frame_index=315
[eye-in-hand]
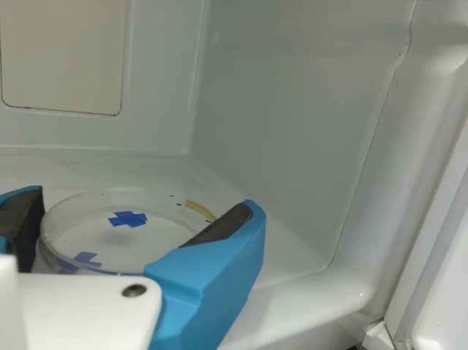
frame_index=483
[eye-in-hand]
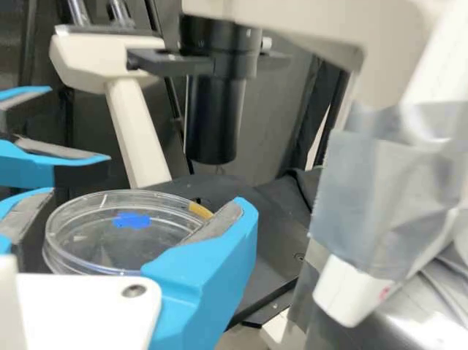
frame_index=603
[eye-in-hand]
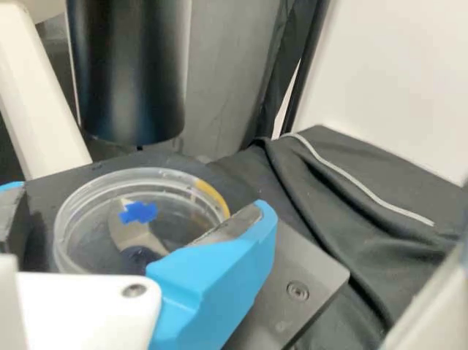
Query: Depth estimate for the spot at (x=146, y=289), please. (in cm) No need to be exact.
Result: 7
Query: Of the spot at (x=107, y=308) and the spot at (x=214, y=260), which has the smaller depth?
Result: spot at (x=107, y=308)
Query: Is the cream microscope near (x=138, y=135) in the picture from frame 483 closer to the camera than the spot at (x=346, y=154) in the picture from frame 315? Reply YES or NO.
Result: NO.
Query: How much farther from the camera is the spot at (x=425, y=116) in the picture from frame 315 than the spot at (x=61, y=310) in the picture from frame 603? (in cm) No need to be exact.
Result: 10
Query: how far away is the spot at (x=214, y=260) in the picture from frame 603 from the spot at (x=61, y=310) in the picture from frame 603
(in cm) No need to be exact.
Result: 3
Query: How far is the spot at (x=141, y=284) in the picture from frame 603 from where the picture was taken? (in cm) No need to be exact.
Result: 7
